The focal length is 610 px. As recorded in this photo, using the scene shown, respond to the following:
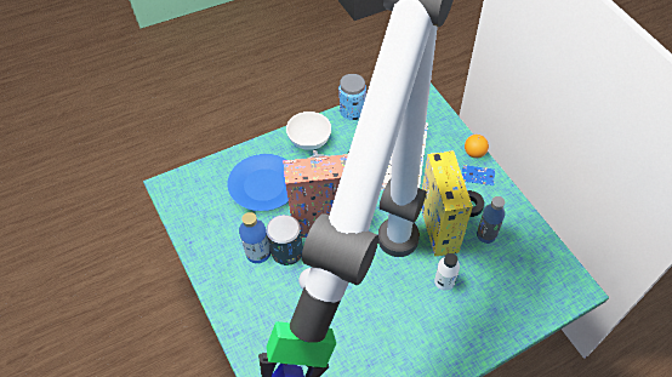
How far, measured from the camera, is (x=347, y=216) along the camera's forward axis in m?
0.82

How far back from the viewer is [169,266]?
7.195 feet

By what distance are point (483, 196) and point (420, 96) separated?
2.009 feet

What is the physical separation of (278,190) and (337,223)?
751 mm

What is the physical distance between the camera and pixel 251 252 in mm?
1404

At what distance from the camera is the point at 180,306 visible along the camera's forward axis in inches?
82.80

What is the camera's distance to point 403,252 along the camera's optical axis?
1423mm

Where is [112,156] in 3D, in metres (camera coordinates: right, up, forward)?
(-0.849, 0.116, 2.478)

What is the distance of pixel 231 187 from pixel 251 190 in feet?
0.16

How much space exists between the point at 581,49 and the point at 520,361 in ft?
3.44

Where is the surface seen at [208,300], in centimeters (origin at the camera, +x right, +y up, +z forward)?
(-28.3, -25.0, 139.4)

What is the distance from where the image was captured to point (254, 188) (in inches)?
61.59

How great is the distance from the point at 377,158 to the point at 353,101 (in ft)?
2.71

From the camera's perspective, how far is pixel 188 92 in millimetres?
2669

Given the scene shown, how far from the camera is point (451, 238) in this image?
4.528 ft

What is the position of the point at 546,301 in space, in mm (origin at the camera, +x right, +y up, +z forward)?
(488, -261, 1365)

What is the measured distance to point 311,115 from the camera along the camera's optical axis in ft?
5.43
